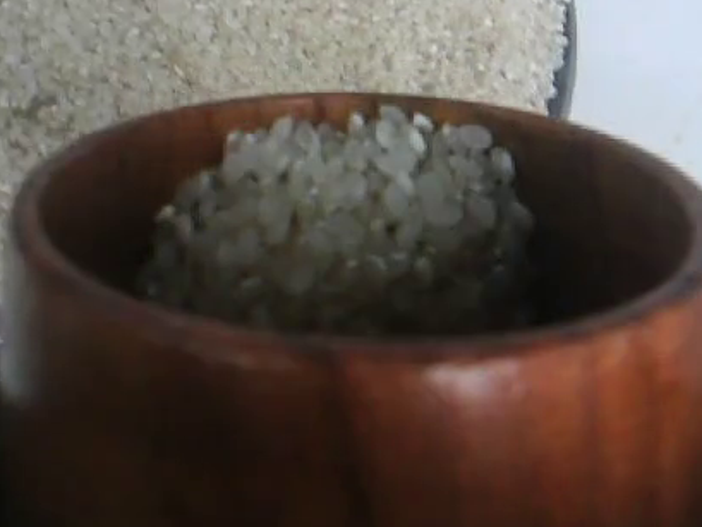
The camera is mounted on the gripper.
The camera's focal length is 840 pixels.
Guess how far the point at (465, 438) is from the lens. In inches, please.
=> 2.7 inches
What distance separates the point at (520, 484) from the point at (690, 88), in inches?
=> 10.7 inches
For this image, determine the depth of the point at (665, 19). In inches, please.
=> 12.2 inches
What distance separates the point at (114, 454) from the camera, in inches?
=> 2.9 inches
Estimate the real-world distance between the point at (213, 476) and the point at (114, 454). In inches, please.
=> 0.4 inches
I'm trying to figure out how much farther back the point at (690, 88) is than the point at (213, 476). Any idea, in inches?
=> 9.3 inches
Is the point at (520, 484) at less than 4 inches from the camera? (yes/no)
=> yes
